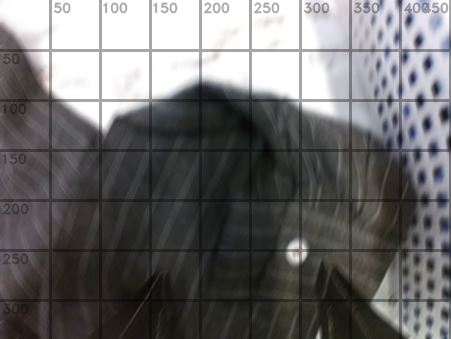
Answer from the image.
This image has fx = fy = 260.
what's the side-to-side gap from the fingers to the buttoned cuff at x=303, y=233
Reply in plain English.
The horizontal offset in the image from the tool tip to the buttoned cuff at x=303, y=233 is 3.1 cm to the right.
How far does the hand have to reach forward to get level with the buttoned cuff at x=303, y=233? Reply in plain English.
The gripper's remaining advance to be level with the buttoned cuff at x=303, y=233 is 2.8 cm.
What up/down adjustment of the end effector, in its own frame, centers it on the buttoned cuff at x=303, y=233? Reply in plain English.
To bring the jaws onto the buttoned cuff at x=303, y=233 vertically in the wrist view, the gripper should travel 0.2 cm up.
